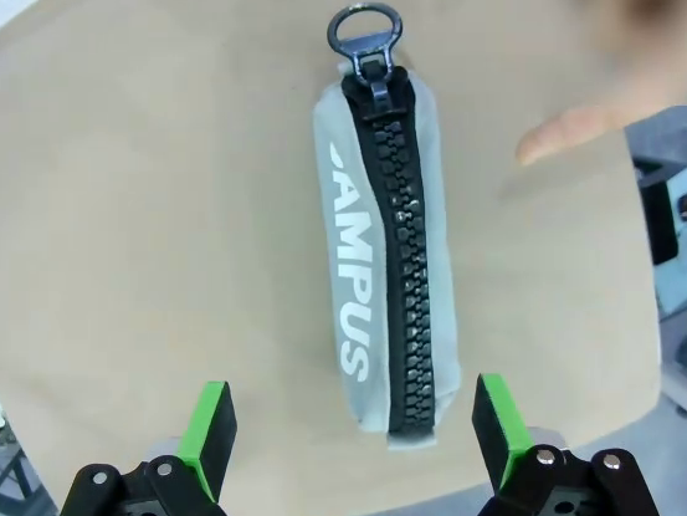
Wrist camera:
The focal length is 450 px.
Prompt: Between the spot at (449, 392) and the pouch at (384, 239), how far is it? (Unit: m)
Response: About 0.095 m apart.

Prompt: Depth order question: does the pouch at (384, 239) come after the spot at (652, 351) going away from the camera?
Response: No

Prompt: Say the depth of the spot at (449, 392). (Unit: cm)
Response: The spot at (449, 392) sits about 23.6 cm away.

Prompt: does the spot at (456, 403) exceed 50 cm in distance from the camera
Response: No

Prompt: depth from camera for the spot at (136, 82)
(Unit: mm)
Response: Estimated at 289 mm.

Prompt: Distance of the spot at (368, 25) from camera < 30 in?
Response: Yes

